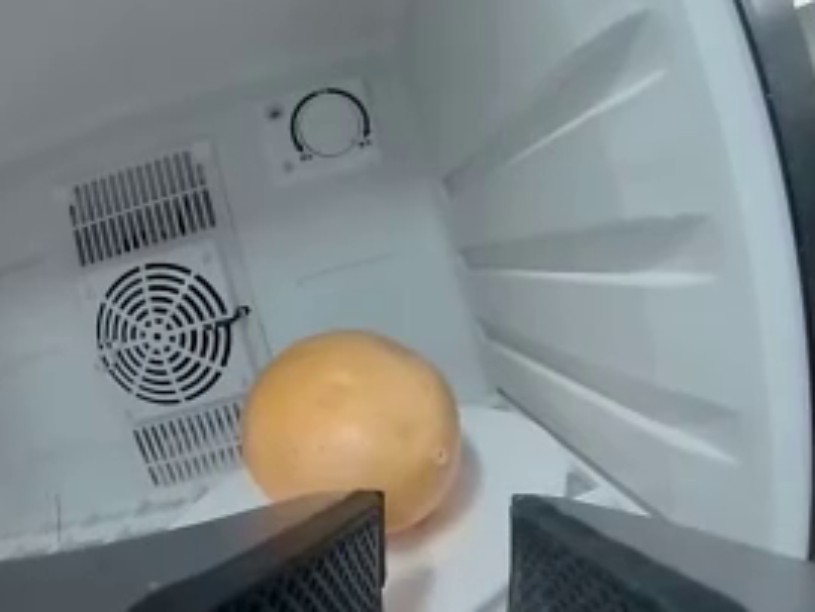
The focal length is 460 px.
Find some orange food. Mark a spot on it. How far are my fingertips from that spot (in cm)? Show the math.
Where the fingertips would meet: pixel (411, 492), depth ~ 10.7 cm
Orange food: pixel (346, 413), depth ~ 12.6 cm
Ahead = object depth - fingertip depth = 12.6 - 10.7 = 1.9 cm
Right of the fingertips ~ -2.0 cm
Down from the fingertips ~ -1.4 cm
Straight-line distance = sqrt(ahead**2 + right**2 + down**2) = sqrt(1.9**2 + (-2.0)**2 + (-1.4)**2) = 3.1 cm
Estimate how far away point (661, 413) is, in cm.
11.3
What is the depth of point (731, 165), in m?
0.075
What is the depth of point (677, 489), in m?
0.113
